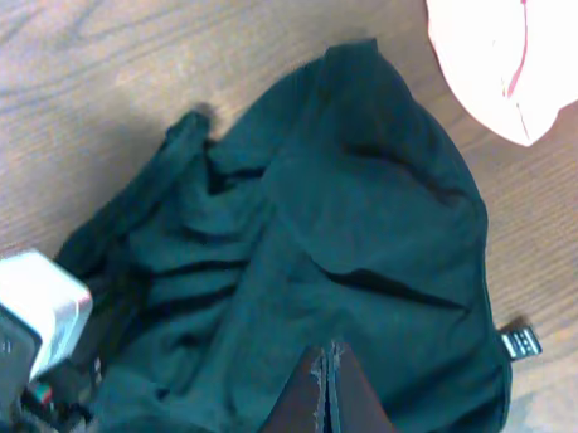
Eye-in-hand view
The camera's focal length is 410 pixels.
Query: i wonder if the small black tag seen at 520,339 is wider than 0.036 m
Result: No
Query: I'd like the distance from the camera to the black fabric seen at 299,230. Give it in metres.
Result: 0.309
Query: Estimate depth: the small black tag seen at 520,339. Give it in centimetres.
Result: 29.3
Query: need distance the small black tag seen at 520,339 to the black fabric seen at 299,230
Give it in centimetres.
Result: 17.9
